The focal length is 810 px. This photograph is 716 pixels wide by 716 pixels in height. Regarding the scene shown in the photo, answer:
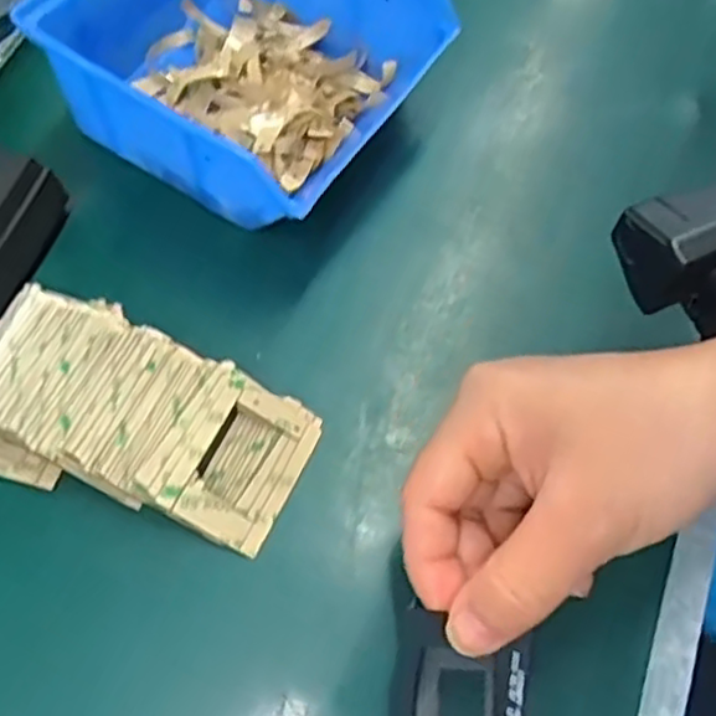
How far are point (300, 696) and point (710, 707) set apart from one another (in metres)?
0.199

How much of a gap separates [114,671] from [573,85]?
31.2 cm

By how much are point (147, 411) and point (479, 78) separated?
230 mm

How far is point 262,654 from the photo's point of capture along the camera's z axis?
273 mm

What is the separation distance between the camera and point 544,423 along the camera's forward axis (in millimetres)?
228

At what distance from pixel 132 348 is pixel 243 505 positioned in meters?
0.069

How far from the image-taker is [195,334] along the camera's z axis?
321 mm

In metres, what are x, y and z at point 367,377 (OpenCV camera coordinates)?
(0.004, 0.007, 0.314)

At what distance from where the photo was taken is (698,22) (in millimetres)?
400

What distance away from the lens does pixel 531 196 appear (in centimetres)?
35.3

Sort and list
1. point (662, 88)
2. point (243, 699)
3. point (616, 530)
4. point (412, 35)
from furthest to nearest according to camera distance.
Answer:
point (662, 88) → point (412, 35) → point (243, 699) → point (616, 530)

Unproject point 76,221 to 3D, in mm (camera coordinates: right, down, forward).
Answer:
(-118, -57, 343)

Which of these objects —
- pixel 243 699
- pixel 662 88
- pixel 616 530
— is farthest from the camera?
pixel 662 88

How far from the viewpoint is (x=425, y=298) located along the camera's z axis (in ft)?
1.084

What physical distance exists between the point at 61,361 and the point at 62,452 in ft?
0.111

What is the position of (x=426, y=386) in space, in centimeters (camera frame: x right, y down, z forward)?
(2.7, 1.1, 31.5)

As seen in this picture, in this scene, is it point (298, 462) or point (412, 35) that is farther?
point (412, 35)

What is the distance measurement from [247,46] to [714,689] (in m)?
0.342

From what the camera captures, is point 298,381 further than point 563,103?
No

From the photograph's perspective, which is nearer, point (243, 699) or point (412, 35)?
point (243, 699)

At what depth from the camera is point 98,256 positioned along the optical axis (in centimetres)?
33.3

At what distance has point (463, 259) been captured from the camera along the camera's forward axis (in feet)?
1.107

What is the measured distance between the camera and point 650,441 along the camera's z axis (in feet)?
0.728
